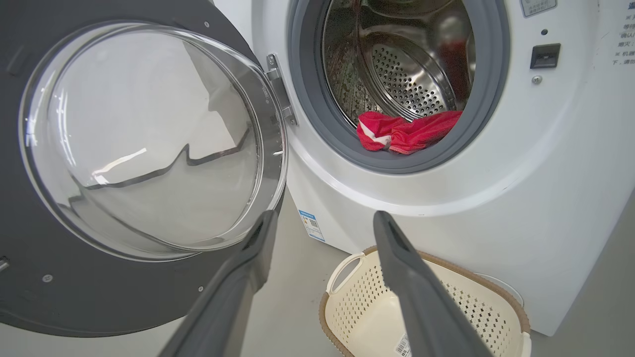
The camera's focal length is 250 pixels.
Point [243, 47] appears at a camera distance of 0.39 m.
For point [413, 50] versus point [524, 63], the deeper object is point [413, 50].
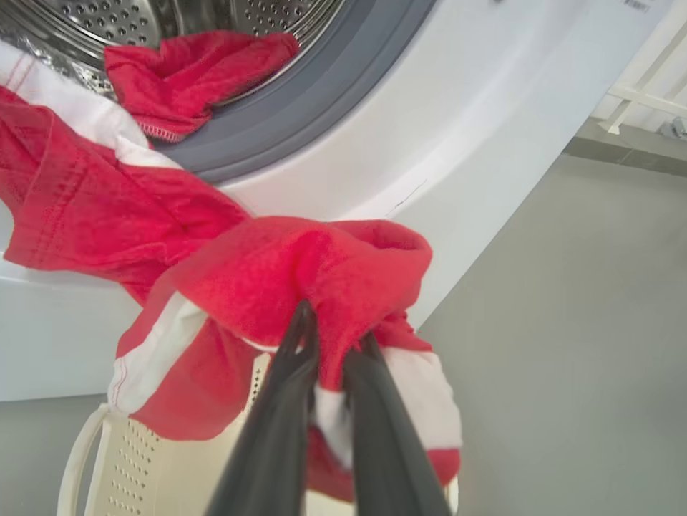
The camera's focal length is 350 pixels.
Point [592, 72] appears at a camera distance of 0.20 m.
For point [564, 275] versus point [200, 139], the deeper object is point [564, 275].
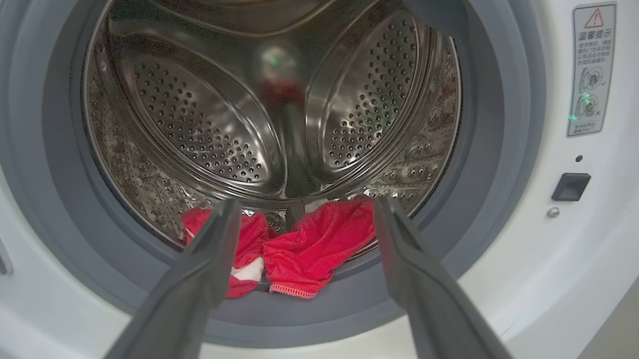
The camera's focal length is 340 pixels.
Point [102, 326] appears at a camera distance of 0.26 m.
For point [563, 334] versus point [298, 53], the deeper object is point [298, 53].
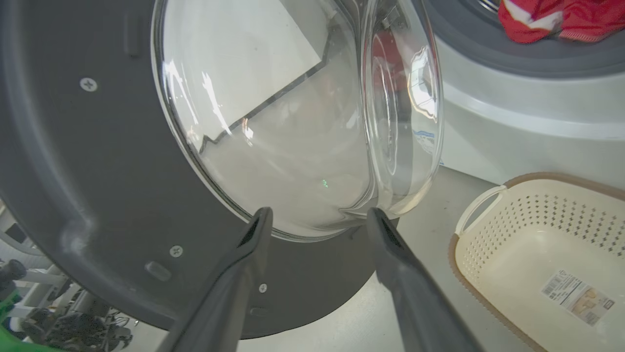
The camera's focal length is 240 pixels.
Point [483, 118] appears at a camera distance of 0.36 m.
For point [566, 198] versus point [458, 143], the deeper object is point [458, 143].
